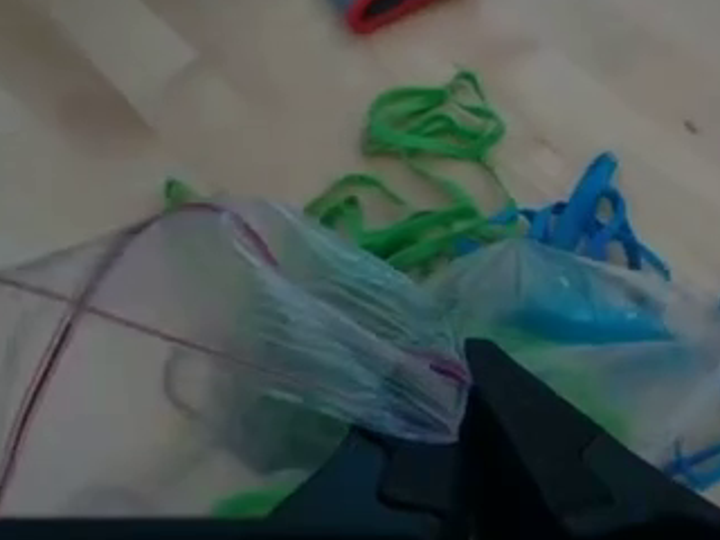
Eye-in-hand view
**Question:** Is the separation between point <16, 237> and the camera under 61 cm?
**Answer:** yes

**Question:** Next, the distance between point <478, 160> and point <464, 14>. Measure in centimetres.
**Answer:** 9.1 cm

**Question:** Would you say point <466, 138> sits under 10 cm away from the camera?
**Answer:** no

